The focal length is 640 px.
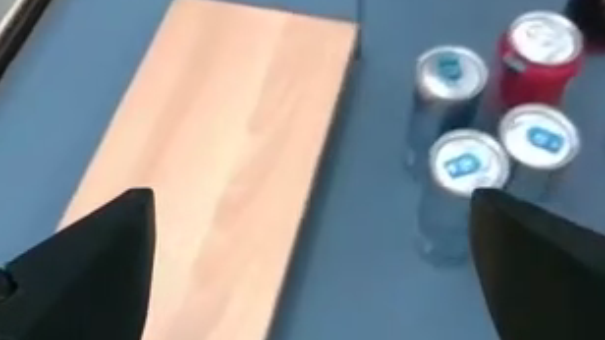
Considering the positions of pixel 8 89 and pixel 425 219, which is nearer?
pixel 425 219

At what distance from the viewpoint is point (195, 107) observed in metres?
0.580

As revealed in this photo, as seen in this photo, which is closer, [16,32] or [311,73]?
[311,73]

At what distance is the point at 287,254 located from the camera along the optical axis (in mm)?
513

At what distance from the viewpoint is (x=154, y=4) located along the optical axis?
2.306ft

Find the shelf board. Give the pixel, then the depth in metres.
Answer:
(232, 171), 0.548 metres

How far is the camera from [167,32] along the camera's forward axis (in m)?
0.624

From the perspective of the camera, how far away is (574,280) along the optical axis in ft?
0.267

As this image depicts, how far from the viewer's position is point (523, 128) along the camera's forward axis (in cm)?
45.8

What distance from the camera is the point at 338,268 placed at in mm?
552

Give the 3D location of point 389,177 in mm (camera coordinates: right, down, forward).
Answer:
(77, 6, 589)

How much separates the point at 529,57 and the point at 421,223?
0.506 feet

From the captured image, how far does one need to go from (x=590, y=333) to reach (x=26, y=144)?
0.623 metres

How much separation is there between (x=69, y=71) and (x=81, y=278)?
641mm

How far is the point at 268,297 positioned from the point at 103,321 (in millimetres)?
422

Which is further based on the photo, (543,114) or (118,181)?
(118,181)

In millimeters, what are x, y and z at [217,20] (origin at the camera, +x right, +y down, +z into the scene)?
(-87, -151, 629)

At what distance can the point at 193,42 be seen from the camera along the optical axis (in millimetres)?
618
